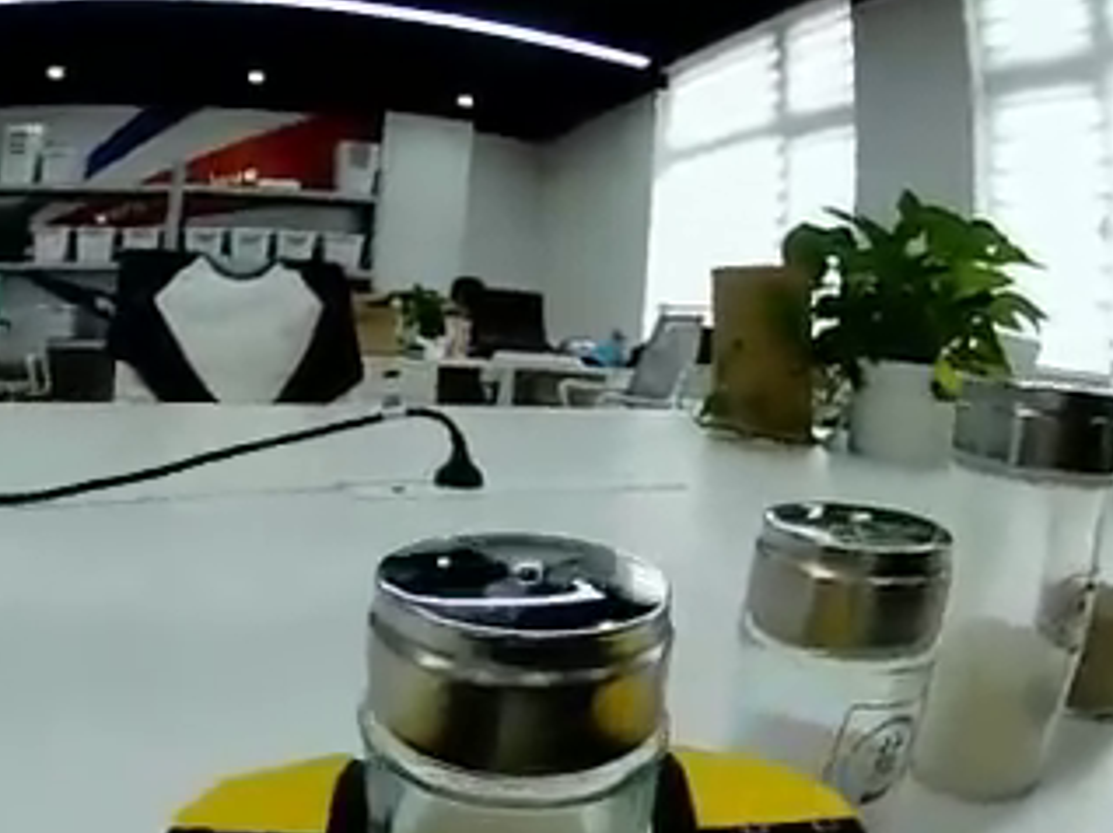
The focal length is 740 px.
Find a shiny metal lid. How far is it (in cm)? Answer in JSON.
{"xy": [519, 645], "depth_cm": 8.3}
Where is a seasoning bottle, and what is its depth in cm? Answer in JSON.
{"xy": [848, 575], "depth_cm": 12.5}
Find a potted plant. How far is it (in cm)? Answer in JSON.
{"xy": [918, 302], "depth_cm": 83.4}
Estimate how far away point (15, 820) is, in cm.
13.3
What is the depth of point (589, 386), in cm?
316.7
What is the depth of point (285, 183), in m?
4.738
